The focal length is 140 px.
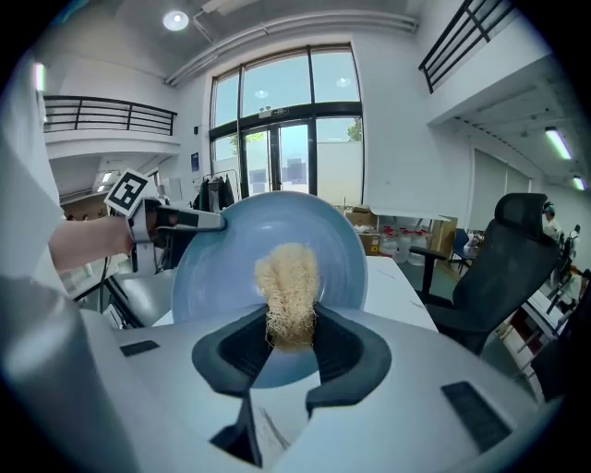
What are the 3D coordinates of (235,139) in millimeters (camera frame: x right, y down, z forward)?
(-1350, -2153, 2709)

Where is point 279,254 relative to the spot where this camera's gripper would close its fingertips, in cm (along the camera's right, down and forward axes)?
(-0.5, -3.6, 0.3)

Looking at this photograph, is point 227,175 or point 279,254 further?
point 227,175

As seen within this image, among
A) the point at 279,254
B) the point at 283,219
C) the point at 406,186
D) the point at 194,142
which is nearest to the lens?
the point at 279,254

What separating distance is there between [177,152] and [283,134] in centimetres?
290.7

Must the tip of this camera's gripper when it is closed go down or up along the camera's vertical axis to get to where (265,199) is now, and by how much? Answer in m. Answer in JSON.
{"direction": "up", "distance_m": 0.107}

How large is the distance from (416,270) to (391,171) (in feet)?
5.295

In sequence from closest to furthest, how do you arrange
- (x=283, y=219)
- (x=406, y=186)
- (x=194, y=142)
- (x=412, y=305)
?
1. (x=283, y=219)
2. (x=412, y=305)
3. (x=406, y=186)
4. (x=194, y=142)

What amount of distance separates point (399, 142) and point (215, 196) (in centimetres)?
368.2

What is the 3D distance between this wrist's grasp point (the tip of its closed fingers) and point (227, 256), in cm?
14.2

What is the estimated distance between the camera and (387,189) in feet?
6.722

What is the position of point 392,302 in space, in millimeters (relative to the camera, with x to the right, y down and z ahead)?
(281, 196, 323)

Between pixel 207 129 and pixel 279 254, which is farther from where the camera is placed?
pixel 207 129

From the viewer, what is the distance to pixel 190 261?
7.38 inches

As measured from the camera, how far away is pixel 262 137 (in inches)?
100.82

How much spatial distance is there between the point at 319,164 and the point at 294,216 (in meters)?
2.698

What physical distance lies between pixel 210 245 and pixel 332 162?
2758mm

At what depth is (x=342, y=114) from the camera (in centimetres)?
205.8

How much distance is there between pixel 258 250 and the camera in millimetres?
204

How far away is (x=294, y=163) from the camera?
2.589 meters

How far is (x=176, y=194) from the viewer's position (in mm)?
3111

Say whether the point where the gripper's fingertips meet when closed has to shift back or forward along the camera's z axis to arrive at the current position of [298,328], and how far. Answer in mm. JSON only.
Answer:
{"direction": "back", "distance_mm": 19}

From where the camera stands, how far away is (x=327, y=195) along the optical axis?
8.674 ft

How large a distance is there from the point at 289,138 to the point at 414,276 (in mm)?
3154

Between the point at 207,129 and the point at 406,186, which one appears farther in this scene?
the point at 207,129

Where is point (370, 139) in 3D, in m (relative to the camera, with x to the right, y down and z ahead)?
(1.284, -1.580, 1.888)

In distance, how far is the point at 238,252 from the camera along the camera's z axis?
209 mm
